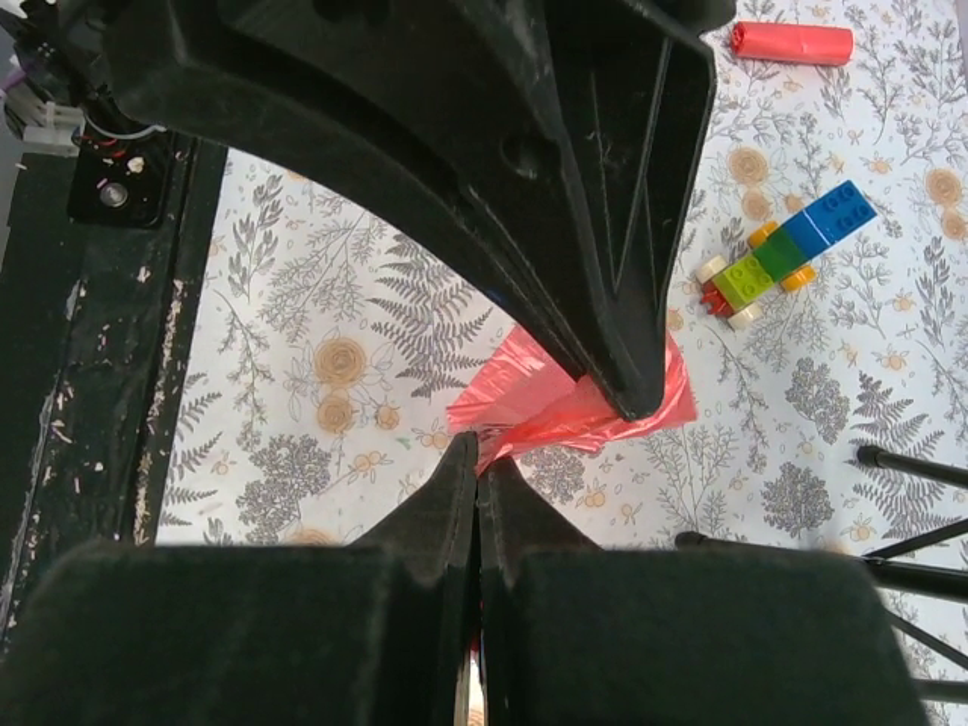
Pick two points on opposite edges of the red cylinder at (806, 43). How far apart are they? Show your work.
True size ≈ 12.1 cm
Opposite edges: (731, 39), (852, 47)
Size in the image = √((852 - 731)² + (47 - 39)²) = 121 px
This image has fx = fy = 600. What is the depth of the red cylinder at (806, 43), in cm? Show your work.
Distance = focal length × true size / size in the image = 600 × 12.1 / 121 = 60.0 cm
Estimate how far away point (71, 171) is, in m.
0.472
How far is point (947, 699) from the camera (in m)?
0.383
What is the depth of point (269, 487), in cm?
43.8
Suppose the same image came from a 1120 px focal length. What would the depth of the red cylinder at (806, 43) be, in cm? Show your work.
Distance = focal length × true size / size in the image = 1120 × 12.1 / 121 = 112.0 cm
